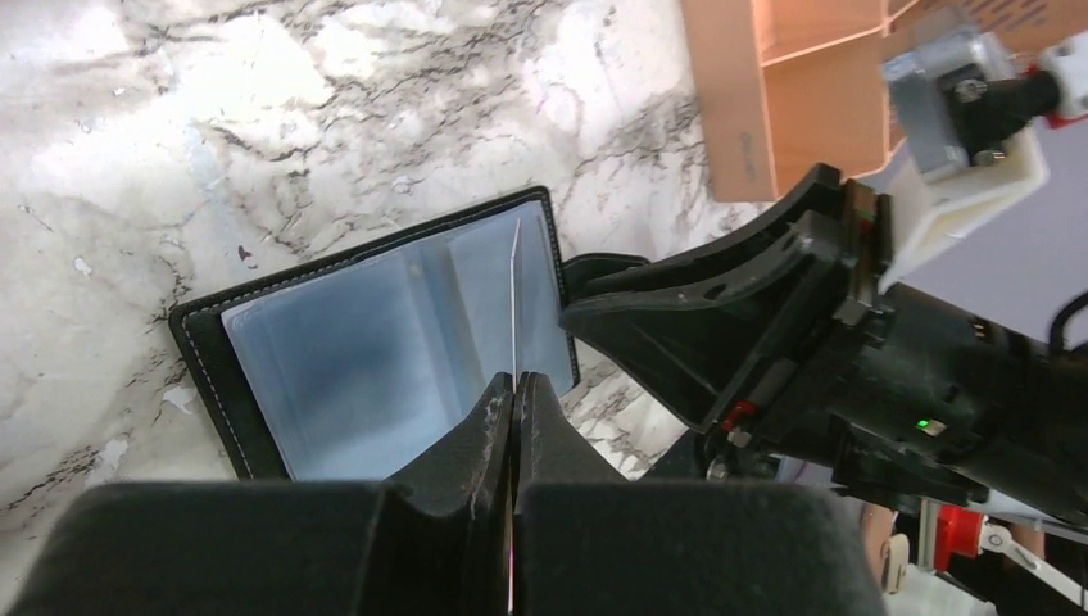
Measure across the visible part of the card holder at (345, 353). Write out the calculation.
True span ≈ 15.1 cm
Edges: (211, 415), (565, 296)
Span in pixels = √((565 − 211)² + (415 − 296)²) = 373 px
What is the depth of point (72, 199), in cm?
14.0
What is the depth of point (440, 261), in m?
0.21
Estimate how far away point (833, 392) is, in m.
0.20
